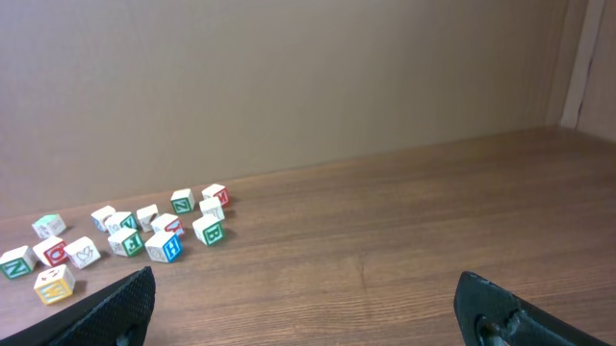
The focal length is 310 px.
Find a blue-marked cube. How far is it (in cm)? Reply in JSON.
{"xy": [164, 245], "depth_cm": 41.4}
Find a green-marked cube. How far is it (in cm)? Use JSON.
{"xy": [183, 200], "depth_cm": 53.1}
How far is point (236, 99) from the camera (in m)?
0.581
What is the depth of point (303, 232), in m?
0.439
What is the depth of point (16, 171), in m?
0.607
